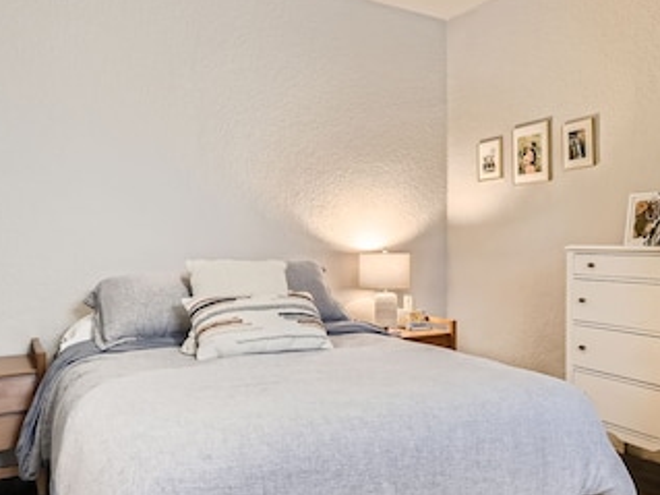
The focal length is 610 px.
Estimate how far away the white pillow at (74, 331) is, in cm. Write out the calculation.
Edge pixels: (93, 314), (58, 352)
True size: about 23.4 cm
Size in pixels = sqrt((93 - 58)^2 + (352 - 314)^2) = 52 px
Depth = focal length * true size / size in pixels = 610 * 23.4 / 52 = 274.5 cm
